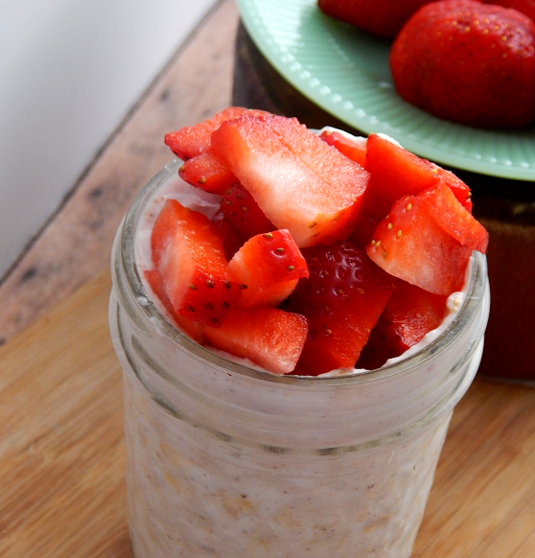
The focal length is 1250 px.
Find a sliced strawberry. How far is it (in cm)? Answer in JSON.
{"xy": [292, 175], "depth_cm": 22.8}
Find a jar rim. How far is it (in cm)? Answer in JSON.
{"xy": [255, 371], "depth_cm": 21.5}
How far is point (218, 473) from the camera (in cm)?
23.7
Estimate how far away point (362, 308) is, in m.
0.223
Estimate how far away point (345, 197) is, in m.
0.226
